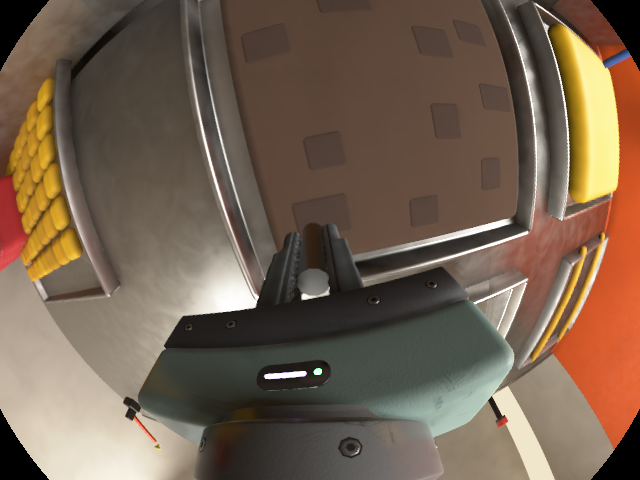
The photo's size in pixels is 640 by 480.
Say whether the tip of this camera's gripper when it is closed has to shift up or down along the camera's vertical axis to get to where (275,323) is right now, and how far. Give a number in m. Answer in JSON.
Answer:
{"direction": "down", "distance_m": 0.026}

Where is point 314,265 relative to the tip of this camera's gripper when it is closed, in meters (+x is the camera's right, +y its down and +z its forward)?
(0.003, 0.014, -0.059)

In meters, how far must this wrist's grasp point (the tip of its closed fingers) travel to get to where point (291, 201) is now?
0.098

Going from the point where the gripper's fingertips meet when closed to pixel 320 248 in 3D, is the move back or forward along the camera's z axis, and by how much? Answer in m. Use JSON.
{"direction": "back", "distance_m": 0.033}

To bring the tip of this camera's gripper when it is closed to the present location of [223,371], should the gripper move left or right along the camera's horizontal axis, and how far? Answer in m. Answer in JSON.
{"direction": "left", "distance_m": 0.021}

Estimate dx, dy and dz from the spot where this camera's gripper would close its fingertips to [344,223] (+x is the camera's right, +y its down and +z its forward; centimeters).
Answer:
(3.7, -2.2, 9.2)

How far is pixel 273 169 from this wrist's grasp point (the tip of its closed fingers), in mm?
118

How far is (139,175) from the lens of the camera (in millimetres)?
292

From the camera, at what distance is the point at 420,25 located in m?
0.168

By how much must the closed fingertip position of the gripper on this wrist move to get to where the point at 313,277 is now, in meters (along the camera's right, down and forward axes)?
(0.002, 0.021, -0.060)

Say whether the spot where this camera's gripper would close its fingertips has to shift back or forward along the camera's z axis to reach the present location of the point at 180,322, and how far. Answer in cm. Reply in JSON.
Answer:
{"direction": "back", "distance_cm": 11.1}

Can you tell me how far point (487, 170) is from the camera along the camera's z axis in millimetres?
249

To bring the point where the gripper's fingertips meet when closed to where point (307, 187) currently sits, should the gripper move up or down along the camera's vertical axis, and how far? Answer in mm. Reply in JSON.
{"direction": "up", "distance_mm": 65}

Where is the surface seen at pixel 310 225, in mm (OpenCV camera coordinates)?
(-8, -13, 194)

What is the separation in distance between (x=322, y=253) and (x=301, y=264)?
0.062ft

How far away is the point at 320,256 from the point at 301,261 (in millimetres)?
13

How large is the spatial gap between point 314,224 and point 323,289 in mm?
82

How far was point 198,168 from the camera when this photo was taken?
0.978 feet

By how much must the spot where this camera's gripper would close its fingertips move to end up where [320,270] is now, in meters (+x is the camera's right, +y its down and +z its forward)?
(0.006, 0.017, -0.062)

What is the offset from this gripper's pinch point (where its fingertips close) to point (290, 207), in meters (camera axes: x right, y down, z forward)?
(-0.031, -0.041, 0.083)
